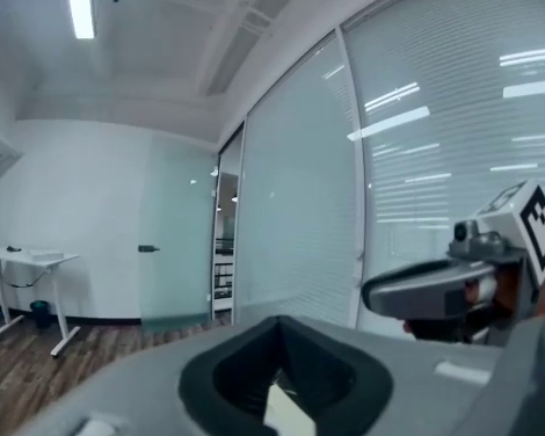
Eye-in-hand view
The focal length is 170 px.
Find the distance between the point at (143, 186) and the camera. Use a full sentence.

In this image, the depth of the point at (143, 186) is roughly 1.725 meters.

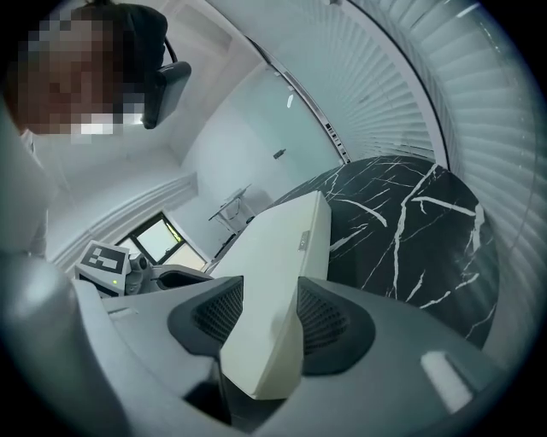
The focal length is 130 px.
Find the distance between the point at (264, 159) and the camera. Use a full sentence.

In this image, the depth of the point at (264, 159) is roughly 2.163 meters.

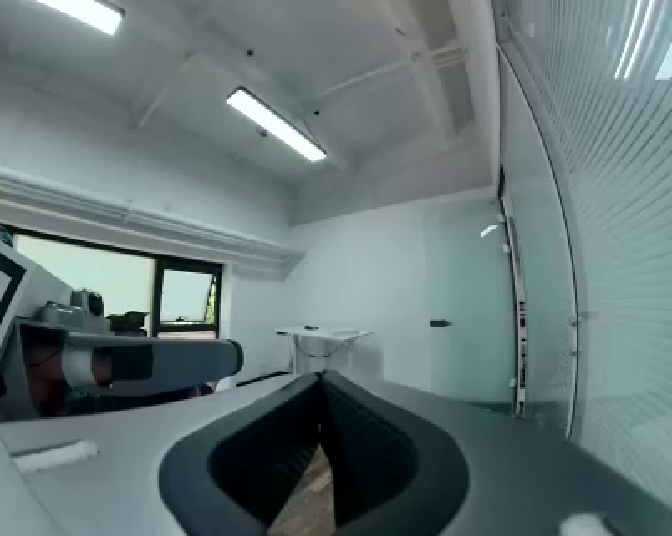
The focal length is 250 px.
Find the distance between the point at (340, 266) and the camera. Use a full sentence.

In this image, the depth of the point at (340, 266) is roughly 3.501 meters.

